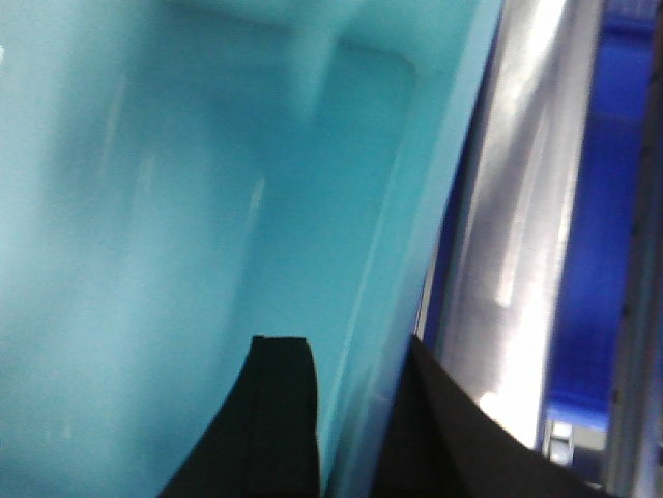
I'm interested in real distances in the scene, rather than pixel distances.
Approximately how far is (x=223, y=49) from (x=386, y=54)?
0.216 feet

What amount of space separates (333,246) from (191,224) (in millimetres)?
57

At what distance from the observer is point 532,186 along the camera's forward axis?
197mm

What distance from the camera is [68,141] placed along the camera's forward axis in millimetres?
207

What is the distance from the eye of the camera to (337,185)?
7.97 inches

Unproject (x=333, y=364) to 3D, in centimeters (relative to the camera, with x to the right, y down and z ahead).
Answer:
(0.1, 4.9, 19.1)

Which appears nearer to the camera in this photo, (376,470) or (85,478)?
(376,470)

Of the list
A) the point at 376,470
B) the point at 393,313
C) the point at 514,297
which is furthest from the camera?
the point at 514,297

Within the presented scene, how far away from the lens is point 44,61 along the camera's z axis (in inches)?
8.06

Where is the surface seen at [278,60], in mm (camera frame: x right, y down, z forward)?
(-21, -69, 206)

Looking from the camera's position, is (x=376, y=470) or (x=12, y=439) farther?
(x=12, y=439)

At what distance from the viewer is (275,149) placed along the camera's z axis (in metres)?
0.205

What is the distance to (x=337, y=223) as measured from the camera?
20.1 centimetres

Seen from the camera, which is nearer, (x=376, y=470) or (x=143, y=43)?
(x=376, y=470)

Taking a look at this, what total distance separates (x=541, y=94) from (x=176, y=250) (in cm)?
15.5

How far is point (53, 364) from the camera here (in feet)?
0.658

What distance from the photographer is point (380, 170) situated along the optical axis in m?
0.203

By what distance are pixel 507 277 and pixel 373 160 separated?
0.068 meters

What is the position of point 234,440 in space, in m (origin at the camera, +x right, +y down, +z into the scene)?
(-0.015, 0.031, 0.078)

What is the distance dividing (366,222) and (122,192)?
0.098m

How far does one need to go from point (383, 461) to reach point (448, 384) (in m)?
0.025

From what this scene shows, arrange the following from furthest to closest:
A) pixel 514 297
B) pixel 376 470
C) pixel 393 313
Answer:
pixel 514 297, pixel 393 313, pixel 376 470

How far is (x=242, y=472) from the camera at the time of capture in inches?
2.79
